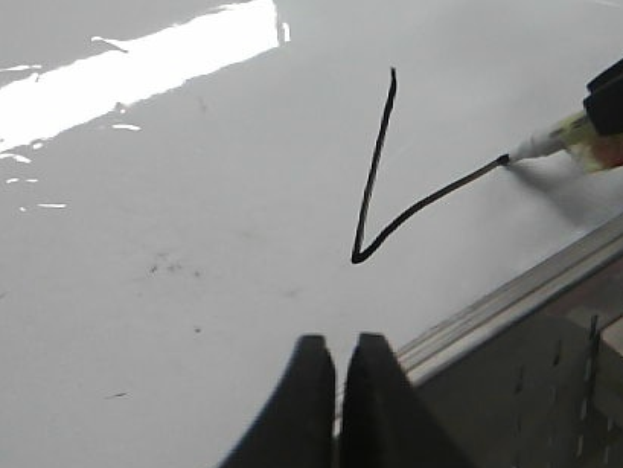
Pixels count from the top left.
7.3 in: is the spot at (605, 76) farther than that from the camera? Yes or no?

Yes.

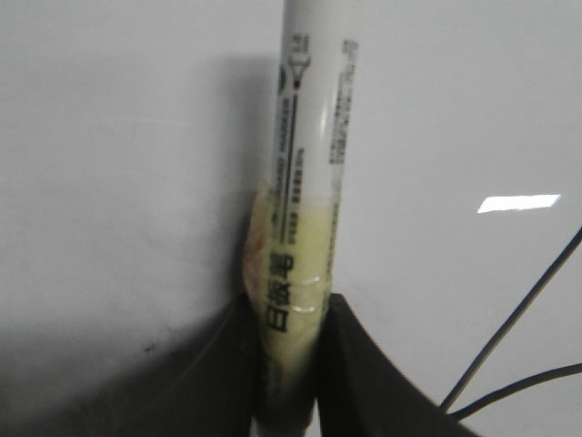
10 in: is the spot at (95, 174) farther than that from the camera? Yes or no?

No.

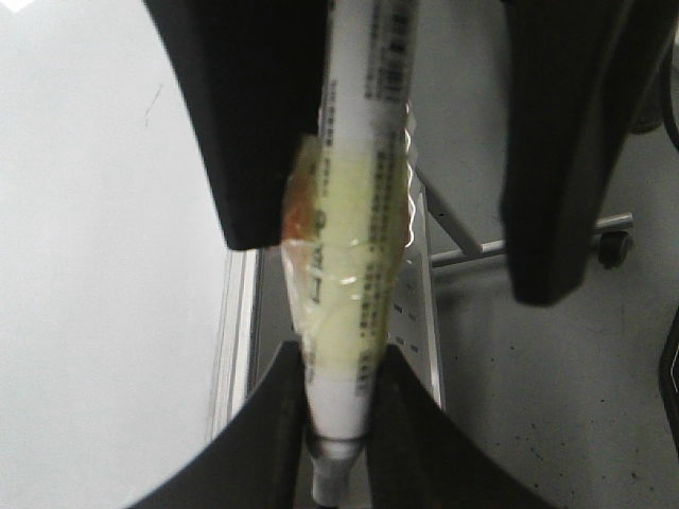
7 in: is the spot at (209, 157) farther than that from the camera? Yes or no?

No.

